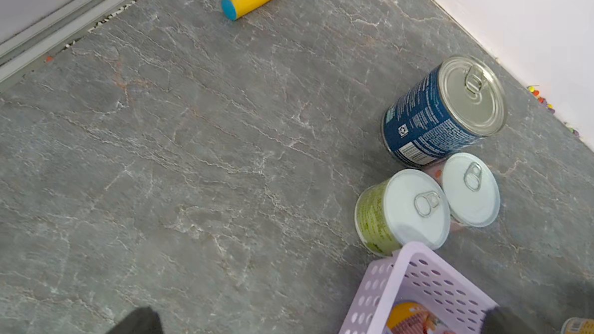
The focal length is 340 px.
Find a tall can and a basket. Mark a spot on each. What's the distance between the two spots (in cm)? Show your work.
Tall can: at (449, 112), depth ≈ 31.8 cm
Basket: at (416, 276), depth ≈ 31.3 cm
Offset in the image plane ≈ 14.7 cm
Depth offset = 31.8 − 31.3 = 0.5 cm
Distance = √(offset in the image plane² + depth offset²) = √(14.7² + 0.5²) = 14.7 cm
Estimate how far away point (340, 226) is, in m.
0.36
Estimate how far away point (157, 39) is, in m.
0.35
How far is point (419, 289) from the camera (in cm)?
32.1
